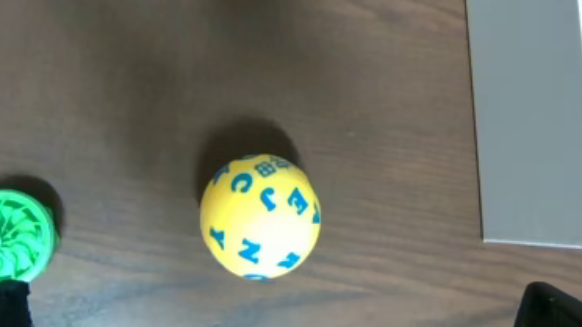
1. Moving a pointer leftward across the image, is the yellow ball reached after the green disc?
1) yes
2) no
2) no
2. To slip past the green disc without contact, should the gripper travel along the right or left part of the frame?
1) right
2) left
1) right
